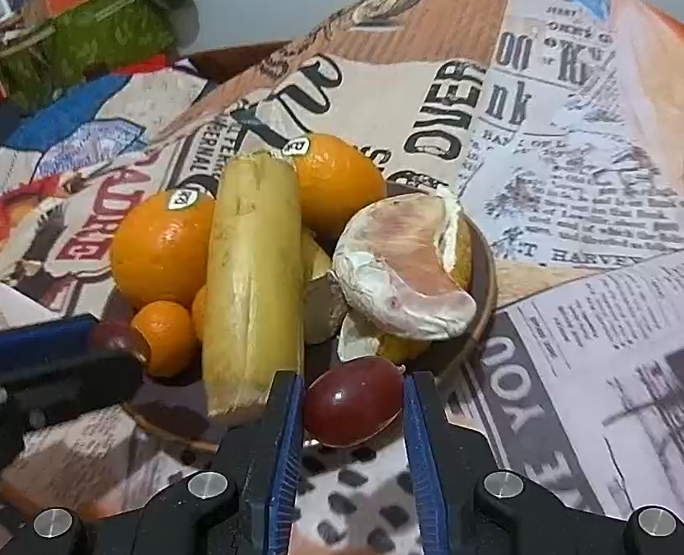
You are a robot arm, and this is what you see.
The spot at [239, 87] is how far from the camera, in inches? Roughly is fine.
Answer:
22 inches
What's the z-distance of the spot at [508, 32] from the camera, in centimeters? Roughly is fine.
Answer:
42 centimeters
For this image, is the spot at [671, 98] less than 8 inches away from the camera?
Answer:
No
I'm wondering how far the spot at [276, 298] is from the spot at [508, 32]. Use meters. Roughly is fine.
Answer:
0.38 meters
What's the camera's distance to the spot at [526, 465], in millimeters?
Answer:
166 millimeters
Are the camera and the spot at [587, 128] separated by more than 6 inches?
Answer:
Yes
